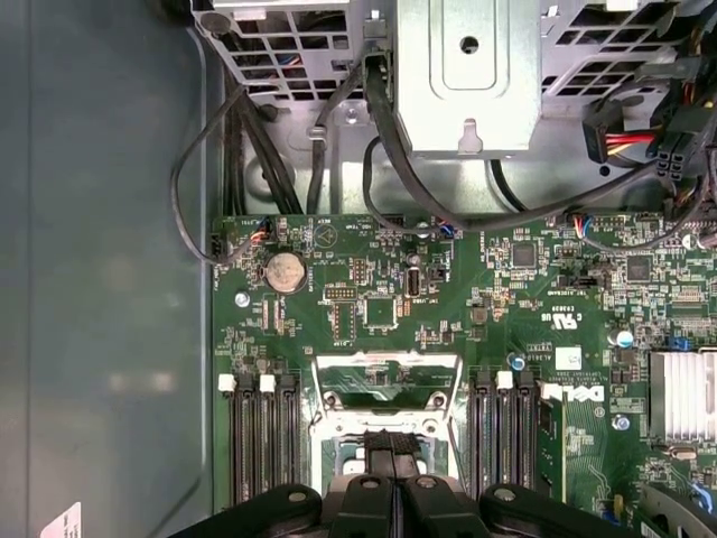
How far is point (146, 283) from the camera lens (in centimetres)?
17.2

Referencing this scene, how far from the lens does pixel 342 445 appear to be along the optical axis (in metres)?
0.224

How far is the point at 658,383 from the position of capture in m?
0.219

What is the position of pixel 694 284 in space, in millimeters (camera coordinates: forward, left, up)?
(224, -171, -5)

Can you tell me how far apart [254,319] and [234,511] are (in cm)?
14.3

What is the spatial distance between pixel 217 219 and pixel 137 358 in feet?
0.305

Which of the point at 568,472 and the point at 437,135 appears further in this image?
the point at 568,472

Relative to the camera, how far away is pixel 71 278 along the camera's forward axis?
12.7cm

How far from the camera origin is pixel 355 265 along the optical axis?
0.231 m

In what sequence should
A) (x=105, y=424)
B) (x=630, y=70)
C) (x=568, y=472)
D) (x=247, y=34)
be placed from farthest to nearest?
1. (x=568, y=472)
2. (x=630, y=70)
3. (x=247, y=34)
4. (x=105, y=424)

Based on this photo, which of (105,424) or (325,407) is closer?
(105,424)

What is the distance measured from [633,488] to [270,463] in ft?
0.613

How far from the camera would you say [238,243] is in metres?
0.234

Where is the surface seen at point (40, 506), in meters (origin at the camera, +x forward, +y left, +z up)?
(0.117, 0.085, -0.062)

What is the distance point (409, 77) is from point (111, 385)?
0.474 feet

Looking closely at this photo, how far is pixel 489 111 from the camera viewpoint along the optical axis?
0.485 feet

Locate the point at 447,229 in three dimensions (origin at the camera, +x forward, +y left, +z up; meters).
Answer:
(0.208, -0.042, 0.022)

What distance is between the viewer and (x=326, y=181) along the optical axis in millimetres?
247

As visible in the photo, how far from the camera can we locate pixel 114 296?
0.150 meters

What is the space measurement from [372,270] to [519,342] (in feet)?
0.276

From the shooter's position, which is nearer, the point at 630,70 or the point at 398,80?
the point at 398,80

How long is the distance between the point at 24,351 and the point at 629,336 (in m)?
0.242

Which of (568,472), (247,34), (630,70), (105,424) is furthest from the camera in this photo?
(568,472)
